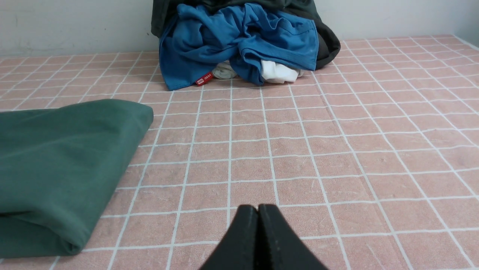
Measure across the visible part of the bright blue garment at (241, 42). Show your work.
Actual size: about 26.7 cm
Opposite edges: (160, 48), (317, 38)
Size in pixels = sqrt((317 - 160)^2 + (48 - 38)^2) = 157 px
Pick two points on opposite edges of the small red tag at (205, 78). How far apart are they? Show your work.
Actual size: about 3.3 cm
Opposite edges: (196, 84), (212, 74)
Size in pixels = sqrt((212 - 196)^2 + (84 - 74)^2) = 19 px
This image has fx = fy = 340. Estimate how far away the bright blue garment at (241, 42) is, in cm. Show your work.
Depth = focal length * actual size / size in pixels = 340 * 26.7 / 157 = 57.8 cm
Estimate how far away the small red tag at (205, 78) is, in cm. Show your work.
Depth = focal length * actual size / size in pixels = 340 * 3.3 / 19 = 59.1 cm
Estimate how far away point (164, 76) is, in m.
0.58
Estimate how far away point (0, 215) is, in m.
0.28
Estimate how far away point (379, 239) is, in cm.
30.2
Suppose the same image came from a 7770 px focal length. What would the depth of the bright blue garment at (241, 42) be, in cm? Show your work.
Depth = focal length * actual size / size in pixels = 7770 * 26.7 / 157 = 1321.4 cm
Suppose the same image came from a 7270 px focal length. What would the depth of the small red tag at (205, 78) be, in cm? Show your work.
Depth = focal length * actual size / size in pixels = 7270 * 3.3 / 19 = 1262.7 cm
